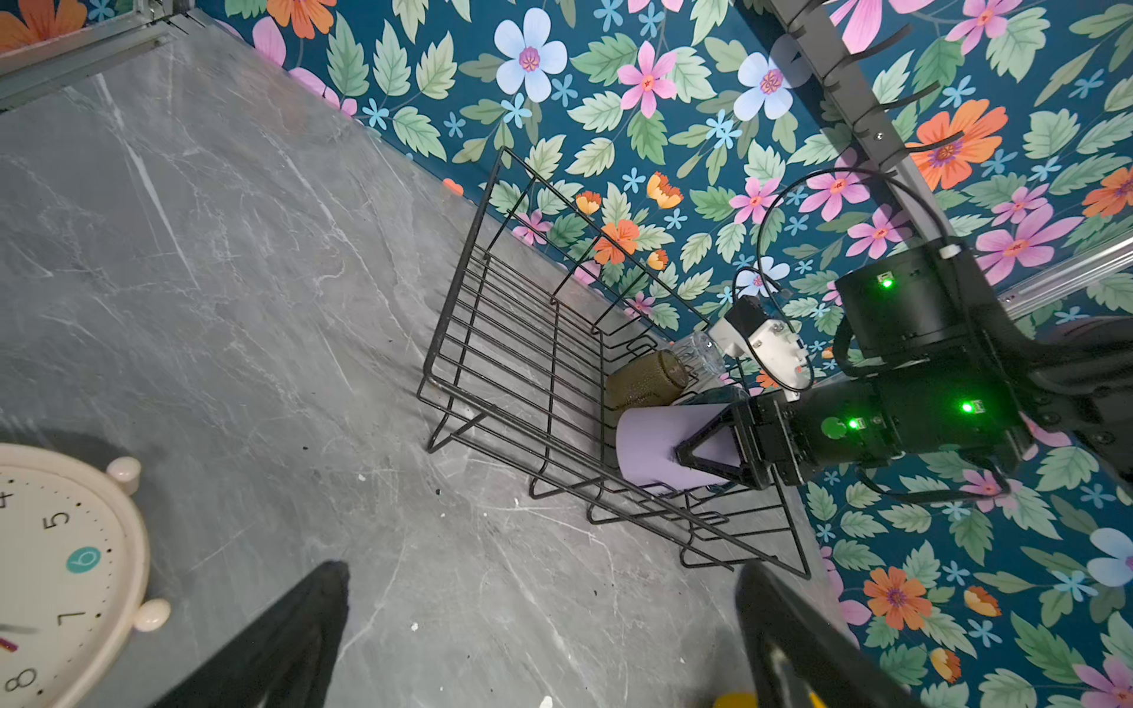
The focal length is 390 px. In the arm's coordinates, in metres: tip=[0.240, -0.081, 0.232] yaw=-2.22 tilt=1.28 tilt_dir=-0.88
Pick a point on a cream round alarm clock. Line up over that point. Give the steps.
Cream round alarm clock: pixel (84, 603)
Going straight down, the gripper lands at: (301, 678)
Error right in the picture ≈ -0.103 m
Error up in the picture ≈ 0.018 m
Picture right, in the arm's axes = (cos(yaw), sin(yaw)) = (cos(-2.22), sin(-2.22)) = (-0.605, -0.797)
Picture up, in the arm's axes = (-sin(yaw), cos(yaw)) = (0.797, -0.605)
Move = error right · picture right + error up · picture up = -0.103 · (-0.605, -0.797) + 0.018 · (0.797, -0.605) = (0.077, 0.071) m
Goal = tip + move = (0.240, -0.081) + (0.077, 0.071) = (0.317, -0.010) m
Distance to move = √(0.077² + 0.071²) = 0.105 m
Already lined up (within 0.02 m)? 0.105 ≥ 0.02, so no
